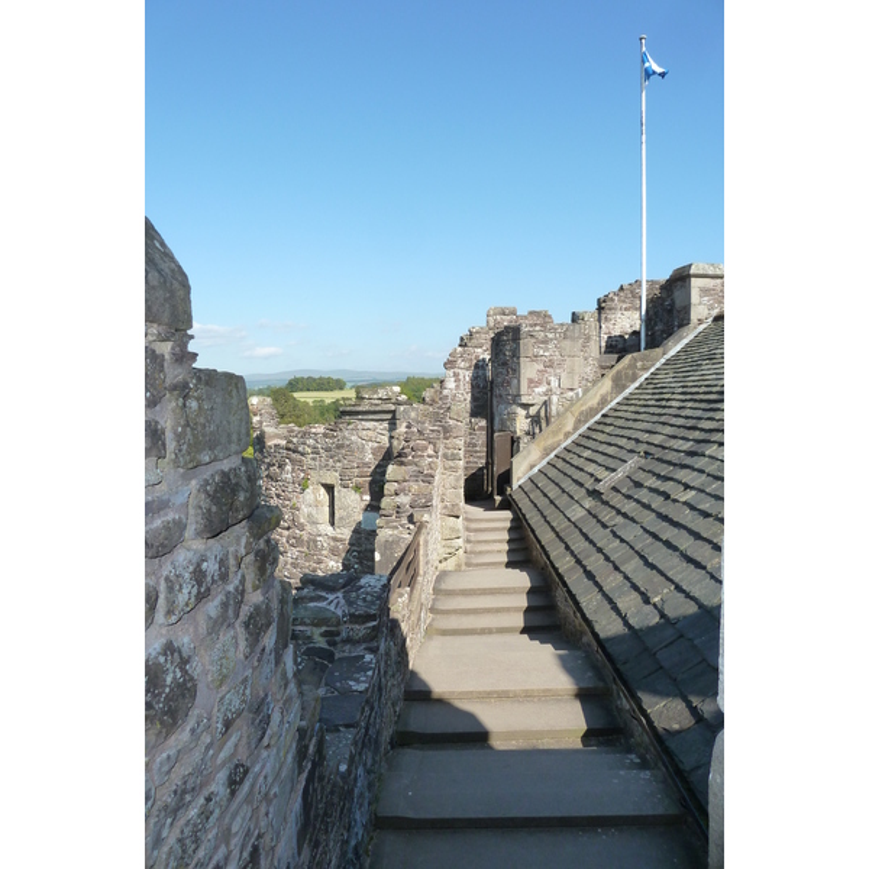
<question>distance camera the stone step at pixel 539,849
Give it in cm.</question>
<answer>263.6 centimetres.</answer>
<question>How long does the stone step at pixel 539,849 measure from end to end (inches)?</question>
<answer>41.3 inches.</answer>
